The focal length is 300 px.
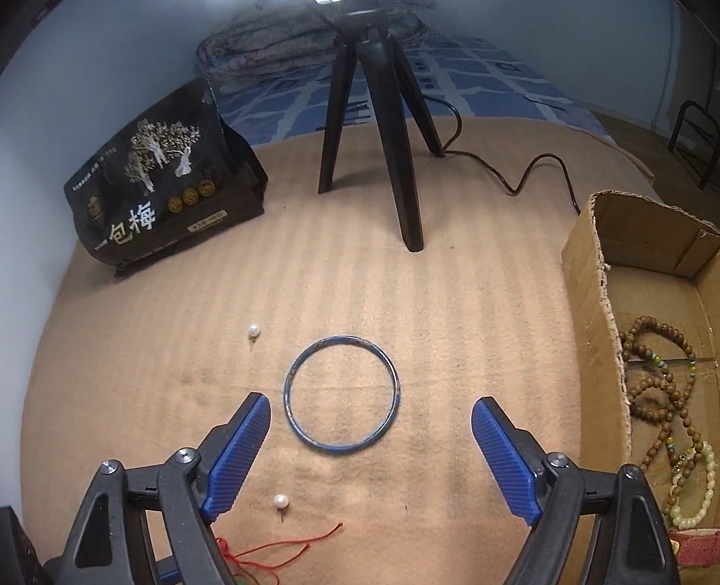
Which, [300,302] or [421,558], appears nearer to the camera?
[421,558]

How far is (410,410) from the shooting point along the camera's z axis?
15.1 centimetres

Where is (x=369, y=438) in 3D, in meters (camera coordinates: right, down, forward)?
(0.005, 0.078, 0.144)

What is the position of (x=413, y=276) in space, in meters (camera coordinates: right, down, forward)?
(0.037, -0.011, 0.201)

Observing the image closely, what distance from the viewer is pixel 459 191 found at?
9.50 inches

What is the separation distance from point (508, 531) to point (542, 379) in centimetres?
8.9

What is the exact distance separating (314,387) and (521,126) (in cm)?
37.9

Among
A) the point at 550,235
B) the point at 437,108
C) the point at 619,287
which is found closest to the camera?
the point at 619,287

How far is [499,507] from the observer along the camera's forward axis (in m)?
0.109

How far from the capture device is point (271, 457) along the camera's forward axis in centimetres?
14.9

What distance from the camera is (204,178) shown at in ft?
0.763

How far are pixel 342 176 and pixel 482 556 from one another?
0.327 metres

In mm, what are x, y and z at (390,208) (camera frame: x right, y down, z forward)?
(26, -72, 245)

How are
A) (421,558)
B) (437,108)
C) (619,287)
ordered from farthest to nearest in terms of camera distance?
(437,108), (619,287), (421,558)

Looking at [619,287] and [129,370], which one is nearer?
[619,287]

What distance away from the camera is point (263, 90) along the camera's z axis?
662 mm

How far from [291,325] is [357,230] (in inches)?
3.70

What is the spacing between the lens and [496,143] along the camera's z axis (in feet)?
0.904

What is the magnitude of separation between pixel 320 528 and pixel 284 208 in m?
0.266

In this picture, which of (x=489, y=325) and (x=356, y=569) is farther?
(x=489, y=325)

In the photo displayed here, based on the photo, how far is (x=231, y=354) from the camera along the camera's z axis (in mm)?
195

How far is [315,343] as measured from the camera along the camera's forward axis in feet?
0.607

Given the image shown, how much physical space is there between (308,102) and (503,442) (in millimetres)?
616
